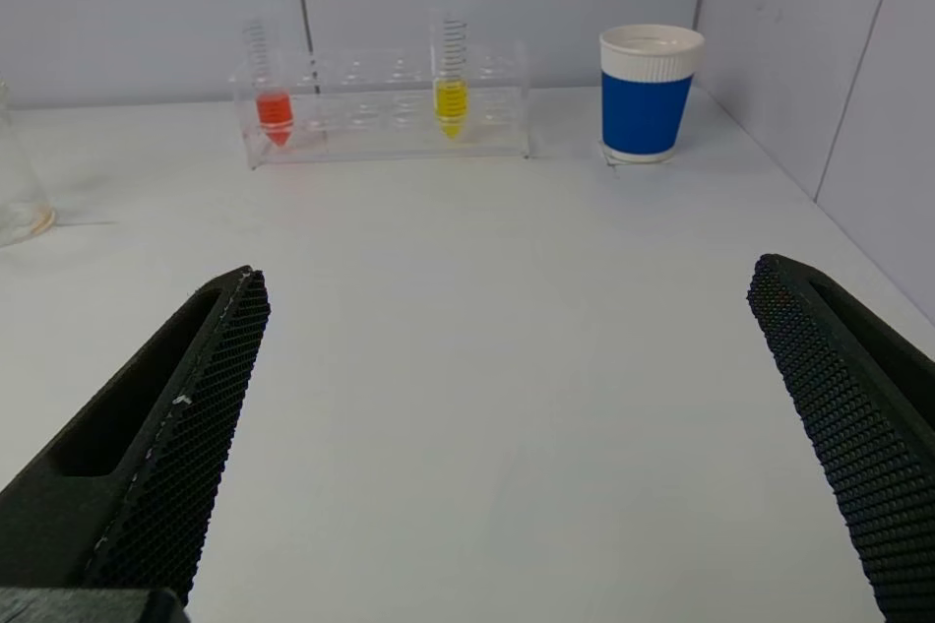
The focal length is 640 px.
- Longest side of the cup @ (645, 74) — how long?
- In the real world, the longest dimension of the cup @ (645, 74) is about 4 inches.
